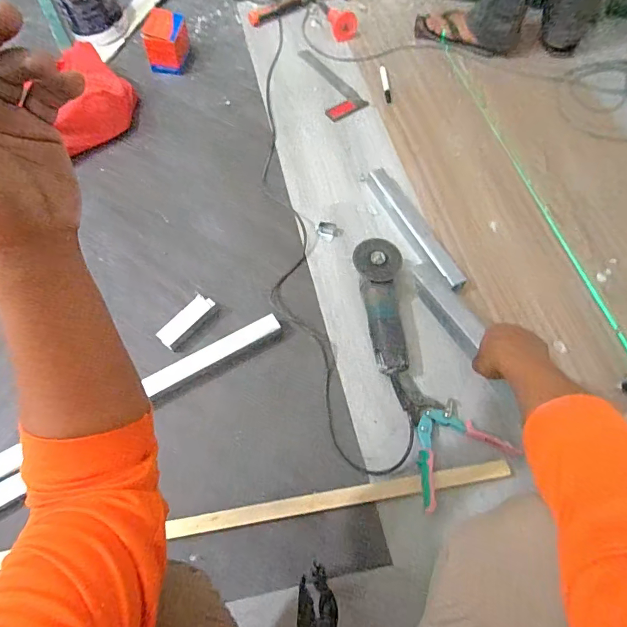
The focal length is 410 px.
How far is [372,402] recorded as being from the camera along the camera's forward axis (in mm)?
796

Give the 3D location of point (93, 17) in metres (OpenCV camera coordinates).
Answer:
(-0.617, -0.829, 1.102)

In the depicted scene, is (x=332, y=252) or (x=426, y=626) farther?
(x=332, y=252)

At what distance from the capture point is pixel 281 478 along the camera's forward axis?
749 mm

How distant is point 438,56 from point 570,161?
18.70 inches

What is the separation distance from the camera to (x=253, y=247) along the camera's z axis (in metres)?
0.939

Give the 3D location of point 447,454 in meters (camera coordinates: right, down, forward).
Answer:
(0.236, 0.253, 0.766)

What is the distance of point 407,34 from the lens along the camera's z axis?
1.293 m

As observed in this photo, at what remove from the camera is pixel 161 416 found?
72.7 cm

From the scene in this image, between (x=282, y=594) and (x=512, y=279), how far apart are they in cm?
76.6

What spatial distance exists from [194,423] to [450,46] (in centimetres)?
128.6

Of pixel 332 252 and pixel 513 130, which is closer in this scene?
pixel 332 252

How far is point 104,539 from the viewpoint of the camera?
0.289 metres

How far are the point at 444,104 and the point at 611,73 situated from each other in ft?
1.465

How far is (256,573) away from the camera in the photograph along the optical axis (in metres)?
0.678

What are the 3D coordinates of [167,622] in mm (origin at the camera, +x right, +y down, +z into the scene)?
(-136, 286, 371)

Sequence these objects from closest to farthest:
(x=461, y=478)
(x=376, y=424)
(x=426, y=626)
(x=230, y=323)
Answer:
(x=426, y=626) < (x=461, y=478) < (x=376, y=424) < (x=230, y=323)

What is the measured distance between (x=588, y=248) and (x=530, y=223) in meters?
0.137

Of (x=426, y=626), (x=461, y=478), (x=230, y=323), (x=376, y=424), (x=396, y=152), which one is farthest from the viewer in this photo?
(x=396, y=152)

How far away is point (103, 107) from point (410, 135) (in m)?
0.783

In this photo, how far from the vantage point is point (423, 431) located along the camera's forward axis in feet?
2.474

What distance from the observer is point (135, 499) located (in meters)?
0.325

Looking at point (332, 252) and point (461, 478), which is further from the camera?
point (332, 252)
